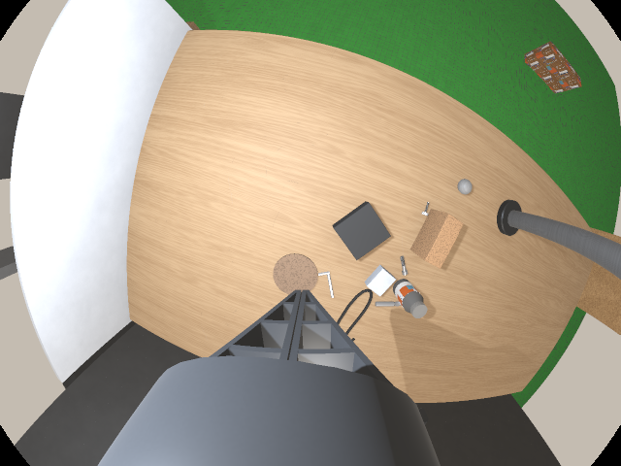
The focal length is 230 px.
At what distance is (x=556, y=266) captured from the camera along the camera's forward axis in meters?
0.448

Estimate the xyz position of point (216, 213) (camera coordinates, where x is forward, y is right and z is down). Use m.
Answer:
(0.443, -0.194, -0.041)

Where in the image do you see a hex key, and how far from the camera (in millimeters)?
(329, 282), 461 millimeters

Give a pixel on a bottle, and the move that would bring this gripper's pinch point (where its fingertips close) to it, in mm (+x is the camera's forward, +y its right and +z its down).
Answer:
(409,298), offset (240, 193, 81)

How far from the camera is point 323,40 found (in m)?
1.054

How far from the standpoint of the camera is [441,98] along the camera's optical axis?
37.5 centimetres

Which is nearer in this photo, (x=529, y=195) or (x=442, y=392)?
(x=529, y=195)

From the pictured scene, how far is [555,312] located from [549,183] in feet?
1.816

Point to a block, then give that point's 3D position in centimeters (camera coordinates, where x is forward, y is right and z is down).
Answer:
[379,281], at (43.7, 14.0, 9.7)

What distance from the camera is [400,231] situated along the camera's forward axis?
17.34 inches

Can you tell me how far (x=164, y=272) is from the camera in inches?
18.79

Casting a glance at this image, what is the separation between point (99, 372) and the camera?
34.0 cm

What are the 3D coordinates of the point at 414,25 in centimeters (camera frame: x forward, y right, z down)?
(98.4, 72.3, -143.6)

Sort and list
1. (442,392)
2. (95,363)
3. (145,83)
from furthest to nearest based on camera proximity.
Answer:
(442,392)
(95,363)
(145,83)

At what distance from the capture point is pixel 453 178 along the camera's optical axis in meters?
0.412

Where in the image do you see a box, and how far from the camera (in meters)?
(361, 230), 0.409 meters

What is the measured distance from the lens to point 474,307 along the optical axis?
47.7cm

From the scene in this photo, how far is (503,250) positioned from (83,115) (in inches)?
37.96

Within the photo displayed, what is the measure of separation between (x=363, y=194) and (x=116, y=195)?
1.804 feet

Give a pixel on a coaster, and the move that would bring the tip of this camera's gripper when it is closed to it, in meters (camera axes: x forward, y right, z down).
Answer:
[295,273], offset (0.313, -0.025, 0.040)

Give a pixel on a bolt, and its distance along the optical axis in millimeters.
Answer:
(404,266), 446 millimeters

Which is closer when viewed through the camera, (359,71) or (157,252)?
(359,71)

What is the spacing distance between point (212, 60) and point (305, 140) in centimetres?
29.4
